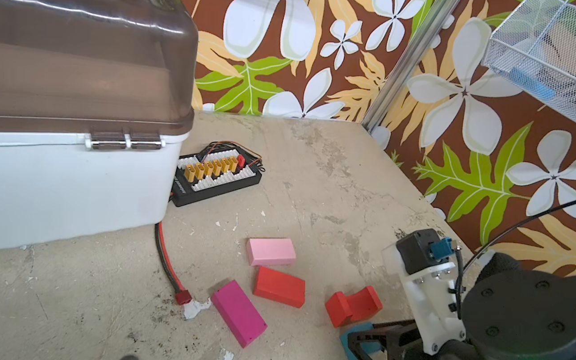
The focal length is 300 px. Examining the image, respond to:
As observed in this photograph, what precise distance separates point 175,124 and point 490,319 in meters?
0.259

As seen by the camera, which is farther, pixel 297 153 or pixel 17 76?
pixel 297 153

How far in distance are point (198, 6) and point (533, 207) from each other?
678mm

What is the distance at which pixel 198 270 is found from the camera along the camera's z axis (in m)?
0.332

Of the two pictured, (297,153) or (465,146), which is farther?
(465,146)

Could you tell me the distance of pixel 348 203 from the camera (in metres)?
0.535

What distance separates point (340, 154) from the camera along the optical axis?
0.646 metres

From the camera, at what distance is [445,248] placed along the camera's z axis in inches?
9.64

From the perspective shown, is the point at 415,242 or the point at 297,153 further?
the point at 297,153

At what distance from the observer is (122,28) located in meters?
0.201

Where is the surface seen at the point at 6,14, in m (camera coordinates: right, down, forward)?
(-0.152, -0.083, 0.170)

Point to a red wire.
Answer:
(169,264)

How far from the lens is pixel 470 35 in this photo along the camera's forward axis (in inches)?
25.78

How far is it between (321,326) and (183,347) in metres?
0.157

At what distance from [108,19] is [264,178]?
0.318 m

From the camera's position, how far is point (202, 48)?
0.515 metres

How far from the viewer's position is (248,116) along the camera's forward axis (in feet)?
1.992

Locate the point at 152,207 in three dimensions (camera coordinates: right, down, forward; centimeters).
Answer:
(-14.6, 2.9, 32.1)
